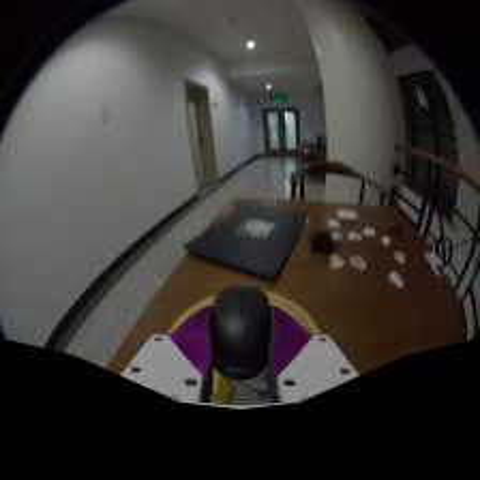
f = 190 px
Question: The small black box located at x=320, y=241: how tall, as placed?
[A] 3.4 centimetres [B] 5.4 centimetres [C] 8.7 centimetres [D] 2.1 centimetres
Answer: A

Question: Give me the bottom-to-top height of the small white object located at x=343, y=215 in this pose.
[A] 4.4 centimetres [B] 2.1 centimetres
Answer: B

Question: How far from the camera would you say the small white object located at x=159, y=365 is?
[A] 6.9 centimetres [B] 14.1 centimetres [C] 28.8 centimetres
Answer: A

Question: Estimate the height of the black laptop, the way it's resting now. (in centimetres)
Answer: 1.9 centimetres

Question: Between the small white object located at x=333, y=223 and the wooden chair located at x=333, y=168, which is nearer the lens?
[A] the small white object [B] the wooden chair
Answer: A

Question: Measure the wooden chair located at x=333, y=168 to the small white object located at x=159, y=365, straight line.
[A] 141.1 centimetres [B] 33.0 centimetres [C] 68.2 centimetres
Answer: A

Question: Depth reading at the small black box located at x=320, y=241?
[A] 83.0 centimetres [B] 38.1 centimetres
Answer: B

